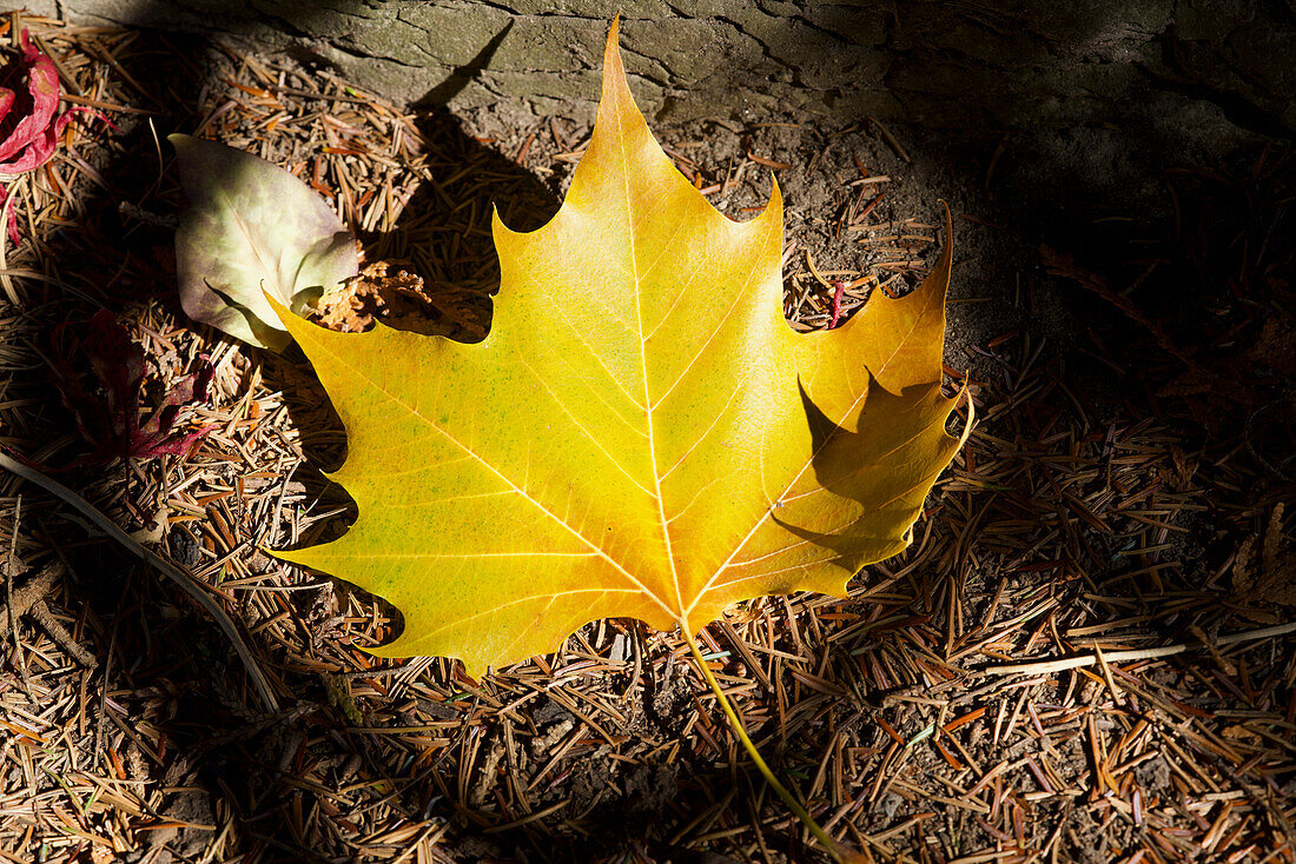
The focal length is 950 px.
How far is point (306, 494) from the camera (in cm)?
25.2
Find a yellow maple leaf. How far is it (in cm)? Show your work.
Pixel: (627, 425)
Opposite edges: (280, 555), (938, 343)
Size in the image = sqrt((938 - 280)^2 + (555 - 343)^2) = 691 px
True size: about 15.5 cm
Depth = focal length * true size / size in the image = 950 * 15.5 / 691 = 21.3 cm
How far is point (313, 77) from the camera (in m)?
0.29
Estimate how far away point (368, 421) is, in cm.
21.1
